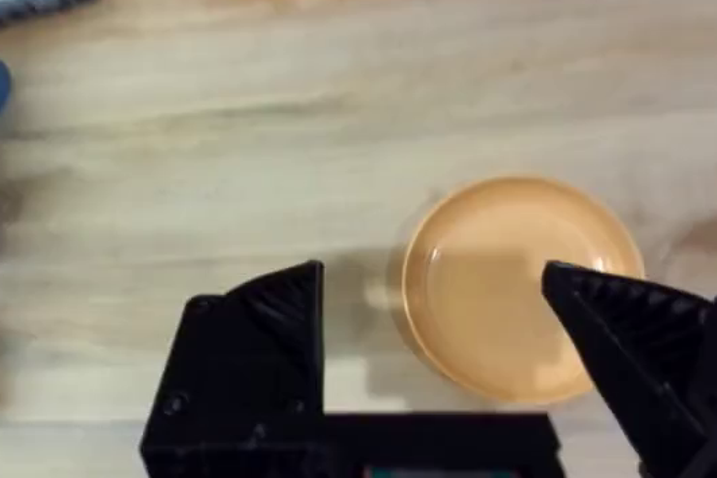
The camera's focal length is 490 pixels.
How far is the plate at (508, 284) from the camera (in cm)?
37.9
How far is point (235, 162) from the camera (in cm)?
44.7
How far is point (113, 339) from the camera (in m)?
0.442
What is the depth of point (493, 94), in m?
0.419
